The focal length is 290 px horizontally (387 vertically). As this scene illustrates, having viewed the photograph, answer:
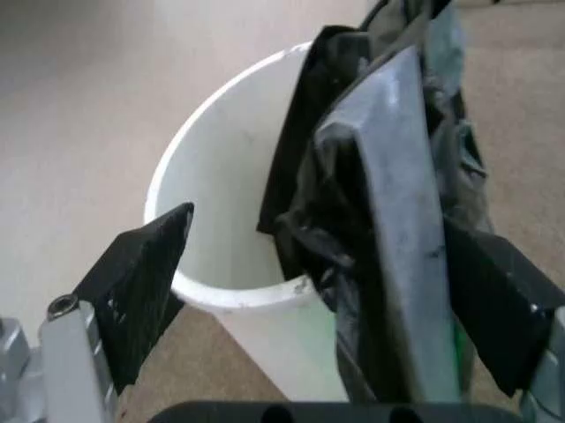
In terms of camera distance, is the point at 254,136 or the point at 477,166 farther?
the point at 254,136

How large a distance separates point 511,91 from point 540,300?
0.657m

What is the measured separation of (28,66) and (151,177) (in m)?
0.178

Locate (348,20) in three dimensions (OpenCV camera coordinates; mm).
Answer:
(186, -393, 770)

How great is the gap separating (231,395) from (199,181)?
0.255m

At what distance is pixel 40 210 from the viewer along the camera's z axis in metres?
0.359

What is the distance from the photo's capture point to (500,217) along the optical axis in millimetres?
433

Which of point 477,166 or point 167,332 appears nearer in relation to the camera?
point 477,166

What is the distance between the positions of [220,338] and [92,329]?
44.7 cm

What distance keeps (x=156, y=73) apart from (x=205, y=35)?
0.100 m

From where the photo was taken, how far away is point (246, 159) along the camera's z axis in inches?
14.98

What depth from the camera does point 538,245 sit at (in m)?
0.393

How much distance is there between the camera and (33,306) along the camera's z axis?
37.6 centimetres

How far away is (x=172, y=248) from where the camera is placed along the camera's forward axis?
4.23 inches

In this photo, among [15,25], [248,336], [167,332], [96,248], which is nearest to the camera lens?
[248,336]

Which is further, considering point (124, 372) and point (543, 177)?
point (543, 177)

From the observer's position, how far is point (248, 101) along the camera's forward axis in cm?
35.6

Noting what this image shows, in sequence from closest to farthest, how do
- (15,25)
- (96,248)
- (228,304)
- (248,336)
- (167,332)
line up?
(228,304)
(248,336)
(15,25)
(96,248)
(167,332)

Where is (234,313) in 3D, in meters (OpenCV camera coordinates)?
(-0.030, 0.049, 0.187)

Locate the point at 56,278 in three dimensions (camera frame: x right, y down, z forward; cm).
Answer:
(-30.7, 6.8, 38.9)

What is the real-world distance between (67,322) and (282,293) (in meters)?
0.122

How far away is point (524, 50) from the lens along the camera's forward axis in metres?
0.612

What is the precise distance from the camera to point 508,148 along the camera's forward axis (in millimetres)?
495
